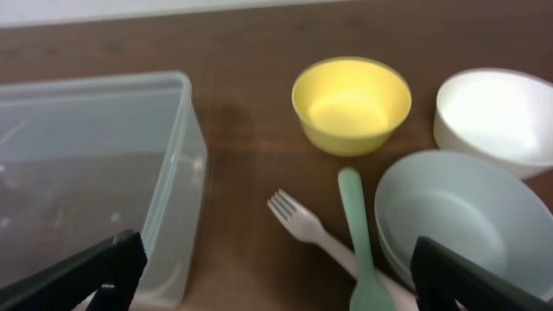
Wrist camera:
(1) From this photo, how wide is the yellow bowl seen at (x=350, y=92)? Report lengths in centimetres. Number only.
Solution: 11.6
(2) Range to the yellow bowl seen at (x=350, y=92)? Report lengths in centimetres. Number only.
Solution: 34.2
